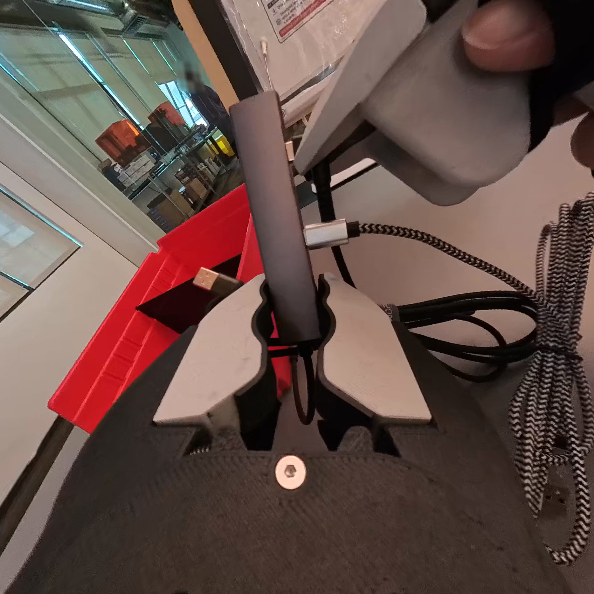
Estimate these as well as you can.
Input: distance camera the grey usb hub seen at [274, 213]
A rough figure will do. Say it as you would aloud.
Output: eleven centimetres
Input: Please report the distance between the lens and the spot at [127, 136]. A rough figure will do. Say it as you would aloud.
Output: three hundred twenty-three centimetres
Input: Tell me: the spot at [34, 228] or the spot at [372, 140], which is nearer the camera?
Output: the spot at [372, 140]
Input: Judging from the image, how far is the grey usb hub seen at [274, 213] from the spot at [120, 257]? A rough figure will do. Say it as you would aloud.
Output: three hundred seventy centimetres
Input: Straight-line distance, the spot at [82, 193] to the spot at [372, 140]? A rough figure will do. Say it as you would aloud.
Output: three hundred fifty centimetres
